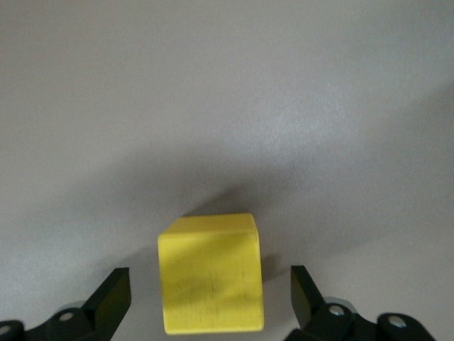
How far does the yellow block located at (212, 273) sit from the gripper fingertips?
About 1.0 inches.
